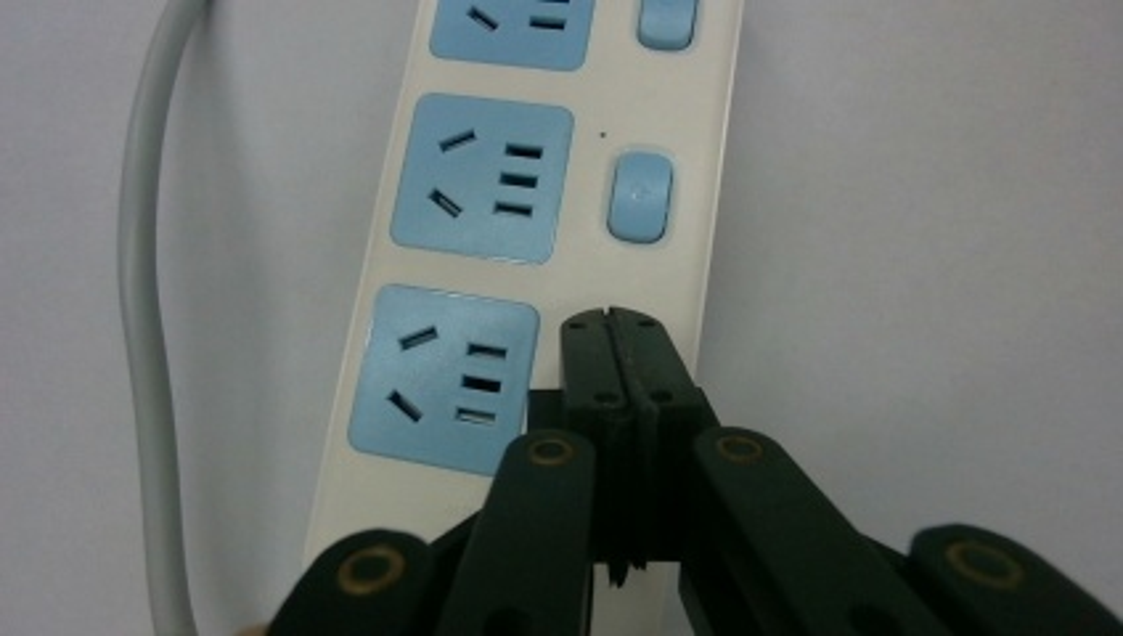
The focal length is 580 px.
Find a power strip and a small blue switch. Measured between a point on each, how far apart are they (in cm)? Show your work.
Power strip: at (546, 205), depth ≈ 11.8 cm
Small blue switch: at (644, 173), depth ≈ 11.6 cm
Difference in the image plane ≈ 2.1 cm
Depth difference = 11.8 - 11.6 = 0.2 cm
Straight-line distance = sqrt(difference in the image plane^2 + depth difference^2) = sqrt(2.1^2 + 0.2^2) = 2.1 cm
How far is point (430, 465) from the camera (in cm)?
11.5
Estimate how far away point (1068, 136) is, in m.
0.139
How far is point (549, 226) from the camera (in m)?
0.117
